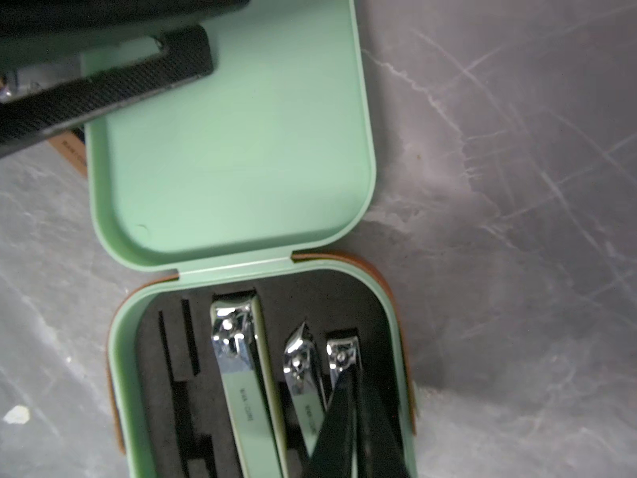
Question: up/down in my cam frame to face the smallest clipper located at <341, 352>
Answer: Up

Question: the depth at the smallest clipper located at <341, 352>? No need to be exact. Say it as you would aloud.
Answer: Nine centimetres

